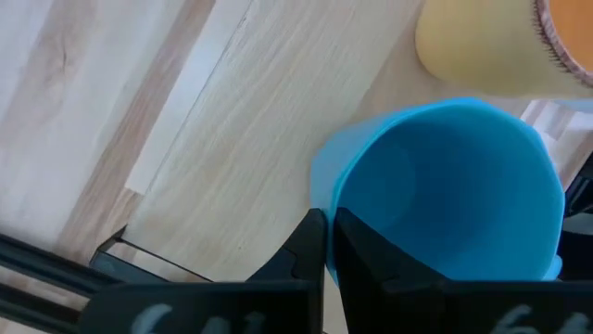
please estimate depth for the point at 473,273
Approx. 5.1 inches
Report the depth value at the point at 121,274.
Approx. 7.8 inches
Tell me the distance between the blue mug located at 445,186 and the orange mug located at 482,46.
Approx. 2.7 inches
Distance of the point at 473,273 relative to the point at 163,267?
Approx. 7.3 inches
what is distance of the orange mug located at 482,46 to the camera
Approx. 5.0 inches
